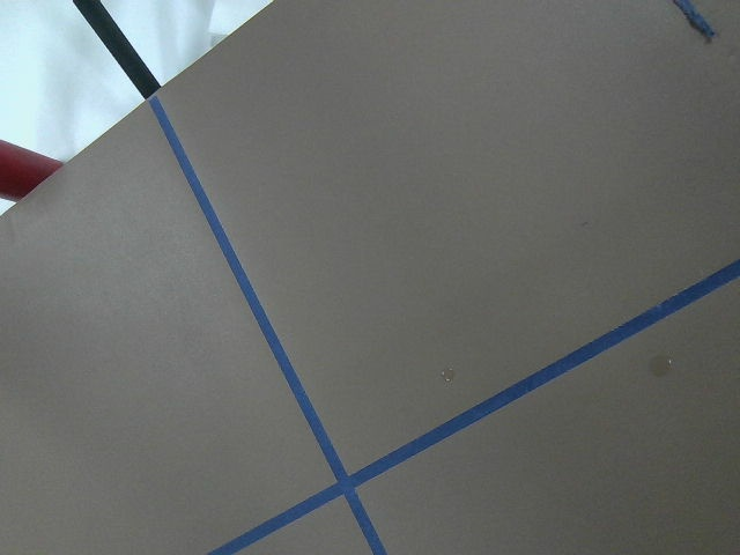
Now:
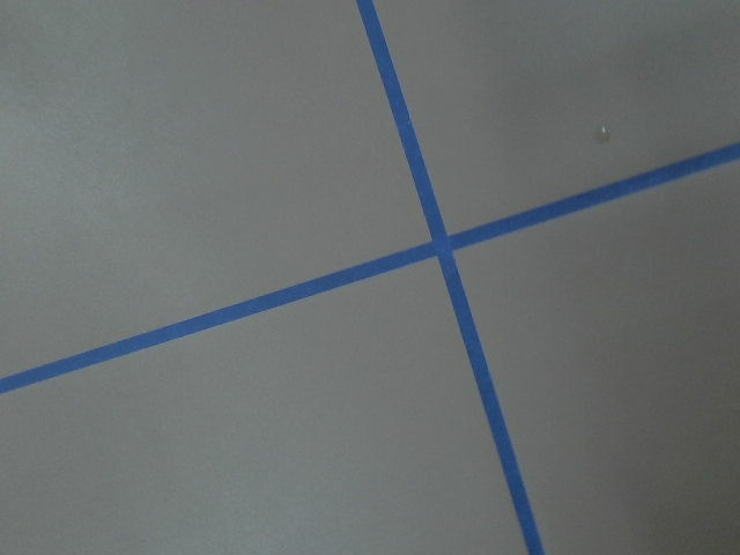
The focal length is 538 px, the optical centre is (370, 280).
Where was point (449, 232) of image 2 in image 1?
[349, 473]
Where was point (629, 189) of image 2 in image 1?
[480, 414]
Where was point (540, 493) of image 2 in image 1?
out of view
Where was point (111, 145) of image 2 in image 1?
[105, 443]
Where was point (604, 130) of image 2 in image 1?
[448, 369]
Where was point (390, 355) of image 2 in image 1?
out of view
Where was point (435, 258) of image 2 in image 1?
[342, 496]
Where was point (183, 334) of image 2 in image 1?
out of view
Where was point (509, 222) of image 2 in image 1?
[392, 457]
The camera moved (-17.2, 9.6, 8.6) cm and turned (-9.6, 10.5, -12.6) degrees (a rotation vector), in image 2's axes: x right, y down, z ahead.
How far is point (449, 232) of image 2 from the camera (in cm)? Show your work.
Match in image 1: (349, 473)
Lens distortion: small
Without the rotation = (349, 473) rotated by (9.6, -10.5, 12.6) degrees = (220, 361)
Disparity in x = 220 − 449 = -229 px
Pixels from centre = 220 − 370 = -150 px
Depth = (focal length × move right − pixels from centre × move ahead) ÷ disparity = (538 × (-17.2) − (-150) × 8.6) ÷ (-229) = (-9253.6 − (-1290)) ÷ (-229) = -7963.6 ÷ (-229) = 34.8 cm
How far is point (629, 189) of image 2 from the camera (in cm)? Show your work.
Match in image 1: (480, 414)
Lens distortion: small
Without the rotation = (480, 414) rotated by (9.6, -10.5, 12.6) degrees = (358, 329)
Disparity in x = 358 − 629 = -271 px
Pixels from centre = 358 − 370 = -12 px
Depth = (focal length × move right − pixels from centre × move ahead) ÷ disparity = (538 × (-17.2) − (-12) × 8.6) ÷ (-271) = (-9253.6 − (-103.2)) ÷ (-271) = -9150.4 ÷ (-271) = 33.8 cm
